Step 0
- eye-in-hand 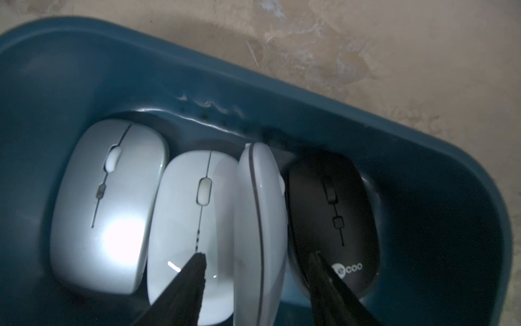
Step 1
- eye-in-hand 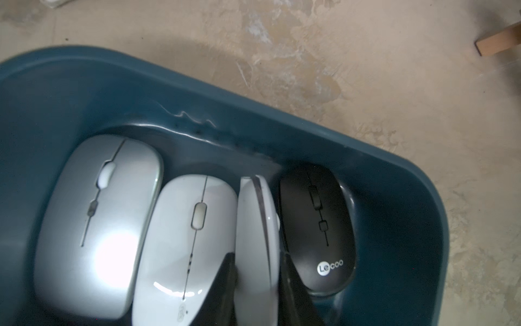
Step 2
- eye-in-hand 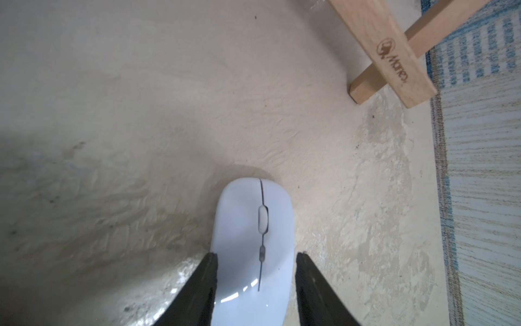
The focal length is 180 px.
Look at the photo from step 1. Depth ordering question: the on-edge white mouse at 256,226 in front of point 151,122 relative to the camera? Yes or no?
Yes.
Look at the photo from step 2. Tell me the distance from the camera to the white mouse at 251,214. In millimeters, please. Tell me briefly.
113 mm from the camera.
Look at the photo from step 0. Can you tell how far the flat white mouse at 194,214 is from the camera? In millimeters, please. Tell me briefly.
Maybe 111 mm.
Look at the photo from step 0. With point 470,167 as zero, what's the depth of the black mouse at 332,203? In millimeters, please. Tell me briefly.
36 mm farther.
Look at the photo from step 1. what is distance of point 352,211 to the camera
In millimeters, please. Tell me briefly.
Approximately 171 mm.
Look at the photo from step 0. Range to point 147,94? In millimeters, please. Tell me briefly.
It's roughly 117 mm from the lens.
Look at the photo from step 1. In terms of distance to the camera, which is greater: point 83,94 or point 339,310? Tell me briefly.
It's point 339,310.
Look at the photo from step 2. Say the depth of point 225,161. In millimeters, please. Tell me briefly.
128 mm from the camera.
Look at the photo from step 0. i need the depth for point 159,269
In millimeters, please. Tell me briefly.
106 mm, roughly.
